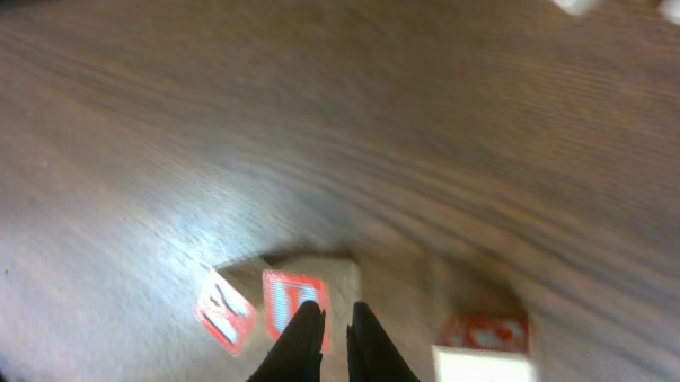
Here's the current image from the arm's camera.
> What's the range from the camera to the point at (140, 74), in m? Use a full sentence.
The range from the camera to the point at (140, 74) is 0.230m.
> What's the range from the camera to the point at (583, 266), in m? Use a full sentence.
The range from the camera to the point at (583, 266) is 0.128m.
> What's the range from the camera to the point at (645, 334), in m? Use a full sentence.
The range from the camera to the point at (645, 334) is 0.122m.
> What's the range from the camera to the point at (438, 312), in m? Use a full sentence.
The range from the camera to the point at (438, 312) is 0.153m.
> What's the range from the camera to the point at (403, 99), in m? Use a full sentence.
The range from the camera to the point at (403, 99) is 0.153m.
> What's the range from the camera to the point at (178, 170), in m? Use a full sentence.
The range from the camera to the point at (178, 170) is 0.219m.
